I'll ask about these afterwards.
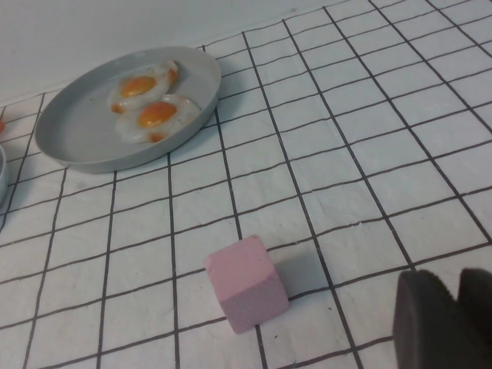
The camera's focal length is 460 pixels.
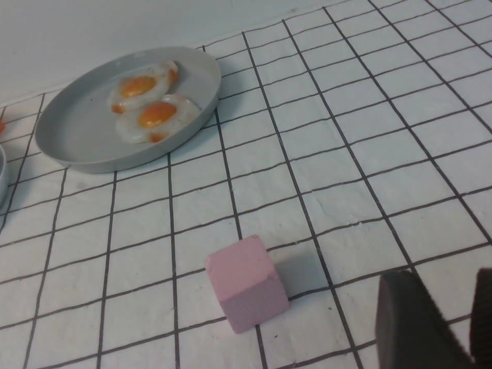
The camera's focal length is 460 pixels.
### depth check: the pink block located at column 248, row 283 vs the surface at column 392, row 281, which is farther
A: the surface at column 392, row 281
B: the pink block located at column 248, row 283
B: the pink block located at column 248, row 283

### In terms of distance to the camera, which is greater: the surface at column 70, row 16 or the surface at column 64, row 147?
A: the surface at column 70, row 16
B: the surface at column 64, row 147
A: the surface at column 70, row 16

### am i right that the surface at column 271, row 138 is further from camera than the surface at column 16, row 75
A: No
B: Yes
A: No

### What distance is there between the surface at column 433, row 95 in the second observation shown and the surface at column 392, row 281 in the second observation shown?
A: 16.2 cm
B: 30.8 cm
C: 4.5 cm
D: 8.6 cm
B: 30.8 cm

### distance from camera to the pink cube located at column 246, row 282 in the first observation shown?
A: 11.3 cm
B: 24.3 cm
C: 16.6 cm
B: 24.3 cm

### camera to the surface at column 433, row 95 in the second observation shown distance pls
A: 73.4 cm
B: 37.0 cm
B: 37.0 cm

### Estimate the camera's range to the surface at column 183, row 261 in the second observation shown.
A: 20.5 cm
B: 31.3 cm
B: 31.3 cm

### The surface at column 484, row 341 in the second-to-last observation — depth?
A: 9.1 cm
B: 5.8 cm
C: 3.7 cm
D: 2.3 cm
A: 9.1 cm

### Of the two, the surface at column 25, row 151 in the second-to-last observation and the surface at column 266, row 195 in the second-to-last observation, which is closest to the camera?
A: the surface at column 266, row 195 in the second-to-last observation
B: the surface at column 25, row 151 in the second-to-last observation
A: the surface at column 266, row 195 in the second-to-last observation

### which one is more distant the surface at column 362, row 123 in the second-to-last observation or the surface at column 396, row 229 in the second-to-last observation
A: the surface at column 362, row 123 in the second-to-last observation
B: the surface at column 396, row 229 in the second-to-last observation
A: the surface at column 362, row 123 in the second-to-last observation

